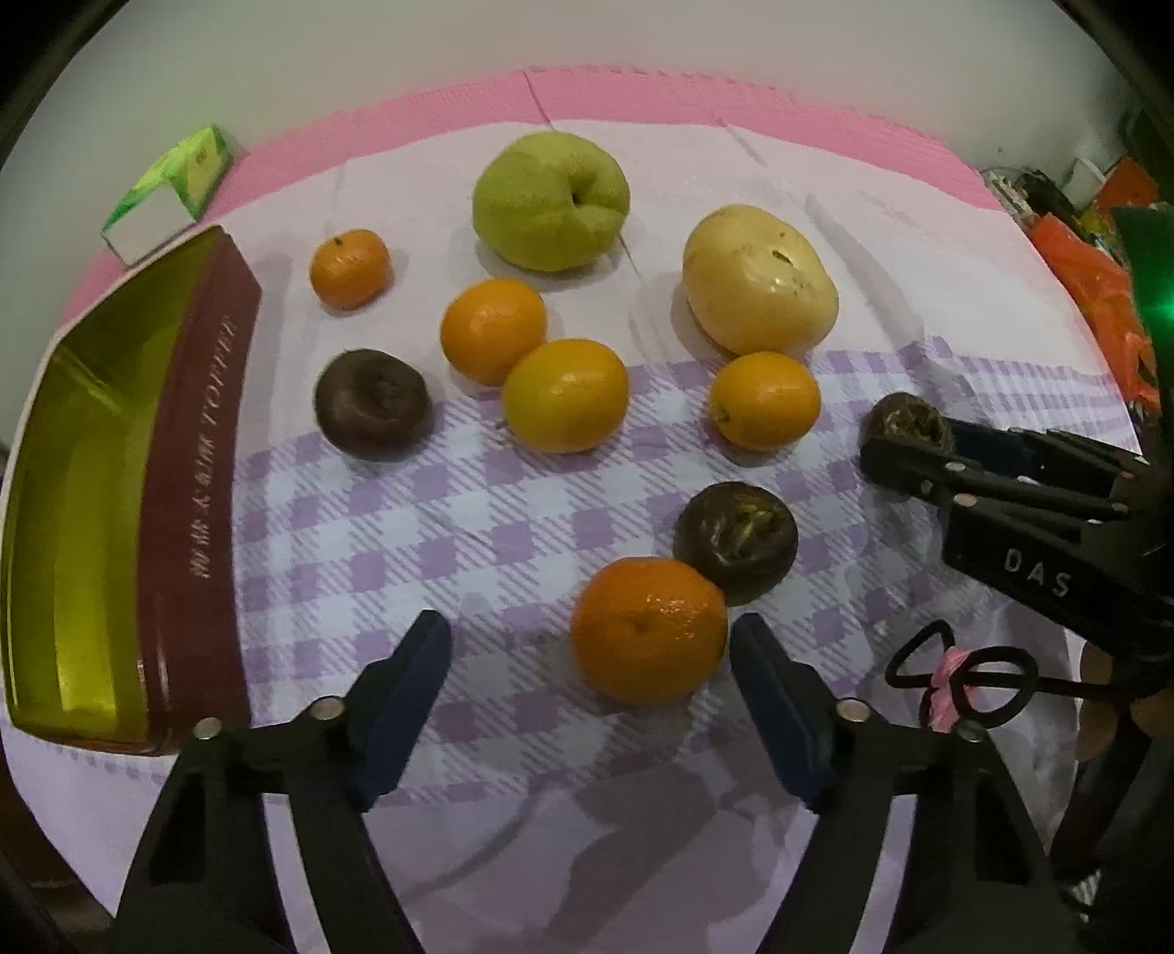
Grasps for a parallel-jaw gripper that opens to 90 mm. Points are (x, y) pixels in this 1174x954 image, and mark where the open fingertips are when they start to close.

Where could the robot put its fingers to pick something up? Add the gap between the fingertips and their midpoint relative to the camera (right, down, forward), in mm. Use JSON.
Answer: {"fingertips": [[302, 299], [410, 262]], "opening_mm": 56, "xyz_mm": [-108, -100, 172]}

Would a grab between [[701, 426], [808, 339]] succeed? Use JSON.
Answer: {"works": false, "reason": "finger_hits_object"}

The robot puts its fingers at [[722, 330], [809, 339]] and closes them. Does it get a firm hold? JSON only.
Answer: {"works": false, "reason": "too_narrow"}

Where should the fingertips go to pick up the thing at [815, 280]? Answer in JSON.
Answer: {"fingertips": [[671, 333], [846, 341]]}

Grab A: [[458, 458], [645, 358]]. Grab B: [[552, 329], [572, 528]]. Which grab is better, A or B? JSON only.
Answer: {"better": "A", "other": "blocked"}

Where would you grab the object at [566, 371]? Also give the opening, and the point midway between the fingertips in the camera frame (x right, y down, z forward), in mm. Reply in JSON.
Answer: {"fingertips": [[478, 477], [639, 362]], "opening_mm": 71, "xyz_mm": [-8, -28, 150]}

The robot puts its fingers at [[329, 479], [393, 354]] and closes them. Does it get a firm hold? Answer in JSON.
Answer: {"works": true}

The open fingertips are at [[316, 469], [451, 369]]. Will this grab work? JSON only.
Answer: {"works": false, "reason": "blocked"}

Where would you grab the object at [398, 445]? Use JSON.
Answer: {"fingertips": [[373, 506], [406, 343]]}

